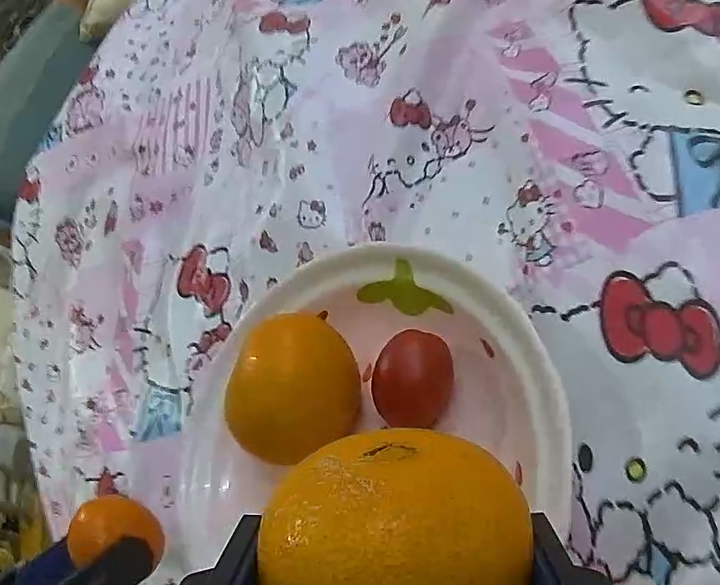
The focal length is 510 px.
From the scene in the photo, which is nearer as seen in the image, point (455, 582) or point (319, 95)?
point (455, 582)

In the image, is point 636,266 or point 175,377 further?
point 175,377

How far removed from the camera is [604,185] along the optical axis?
7.12 inches

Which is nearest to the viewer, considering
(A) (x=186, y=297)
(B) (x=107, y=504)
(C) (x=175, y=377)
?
(B) (x=107, y=504)

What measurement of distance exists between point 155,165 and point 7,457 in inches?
69.46

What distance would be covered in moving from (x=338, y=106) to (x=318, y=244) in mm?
96

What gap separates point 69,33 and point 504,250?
739 mm

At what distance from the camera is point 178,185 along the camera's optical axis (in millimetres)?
388

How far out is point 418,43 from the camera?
0.277 metres

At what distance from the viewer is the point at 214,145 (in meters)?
0.385

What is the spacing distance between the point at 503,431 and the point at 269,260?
0.547 feet

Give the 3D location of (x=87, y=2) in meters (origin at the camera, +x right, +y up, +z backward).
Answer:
(-0.440, 0.495, -0.658)

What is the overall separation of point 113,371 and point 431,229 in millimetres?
251

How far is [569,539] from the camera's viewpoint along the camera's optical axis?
0.144m

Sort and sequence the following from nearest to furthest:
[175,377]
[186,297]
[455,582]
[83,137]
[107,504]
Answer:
[455,582] → [107,504] → [175,377] → [186,297] → [83,137]

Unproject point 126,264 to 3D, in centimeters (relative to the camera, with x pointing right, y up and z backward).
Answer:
(-18.4, 2.8, -38.1)

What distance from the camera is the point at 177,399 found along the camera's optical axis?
289 millimetres

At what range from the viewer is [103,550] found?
0.166m

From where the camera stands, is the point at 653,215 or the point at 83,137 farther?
the point at 83,137

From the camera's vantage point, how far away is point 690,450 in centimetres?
12.9

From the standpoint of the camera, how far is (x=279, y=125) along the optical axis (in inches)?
11.94

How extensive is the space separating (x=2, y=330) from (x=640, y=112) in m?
2.756

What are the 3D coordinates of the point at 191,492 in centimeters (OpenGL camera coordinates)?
(-8.9, -9.9, -24.1)
